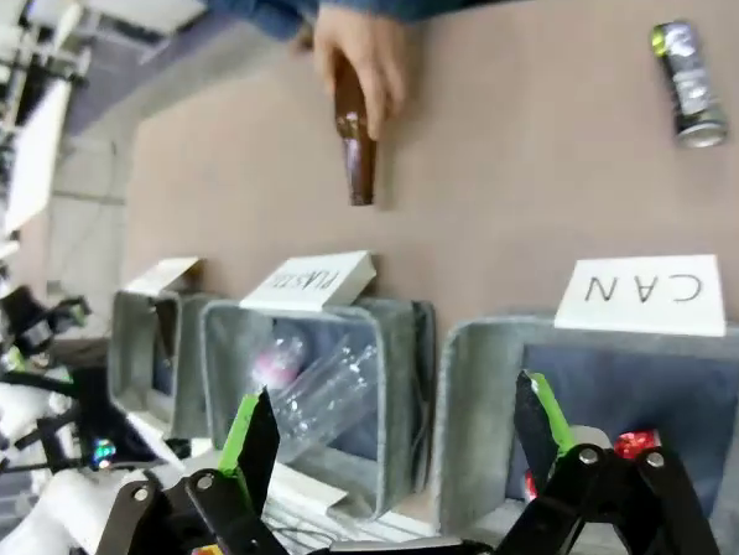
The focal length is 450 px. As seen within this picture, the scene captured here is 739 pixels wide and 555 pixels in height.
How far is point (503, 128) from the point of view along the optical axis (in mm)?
382

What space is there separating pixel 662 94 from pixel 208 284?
1.960ft

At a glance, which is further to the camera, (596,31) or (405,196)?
(405,196)

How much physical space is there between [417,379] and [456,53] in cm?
31.8

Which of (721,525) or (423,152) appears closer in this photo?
(721,525)

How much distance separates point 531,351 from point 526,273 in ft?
0.220

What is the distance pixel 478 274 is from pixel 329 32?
27.0 cm

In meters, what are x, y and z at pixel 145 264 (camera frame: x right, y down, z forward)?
(-0.406, -0.026, 0.751)

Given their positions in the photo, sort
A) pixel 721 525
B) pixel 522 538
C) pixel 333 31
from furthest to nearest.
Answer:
1. pixel 333 31
2. pixel 721 525
3. pixel 522 538

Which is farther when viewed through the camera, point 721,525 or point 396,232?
point 396,232

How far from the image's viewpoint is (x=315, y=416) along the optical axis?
503 mm

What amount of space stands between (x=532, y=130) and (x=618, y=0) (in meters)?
0.153

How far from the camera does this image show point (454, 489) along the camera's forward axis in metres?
0.338

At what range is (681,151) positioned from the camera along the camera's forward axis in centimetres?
28.2

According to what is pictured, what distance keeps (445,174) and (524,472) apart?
0.284 metres

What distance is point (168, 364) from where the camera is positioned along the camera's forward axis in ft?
2.182

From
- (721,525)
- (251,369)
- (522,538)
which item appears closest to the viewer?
(522,538)

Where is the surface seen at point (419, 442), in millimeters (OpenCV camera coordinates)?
(48, 158, 410)

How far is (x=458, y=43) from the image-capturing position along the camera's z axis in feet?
1.323

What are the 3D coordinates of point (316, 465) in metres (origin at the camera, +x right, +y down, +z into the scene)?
(-0.062, 0.219, 0.495)

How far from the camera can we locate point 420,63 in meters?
0.430

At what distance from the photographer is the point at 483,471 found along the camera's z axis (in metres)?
0.357

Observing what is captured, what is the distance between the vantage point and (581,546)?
306mm
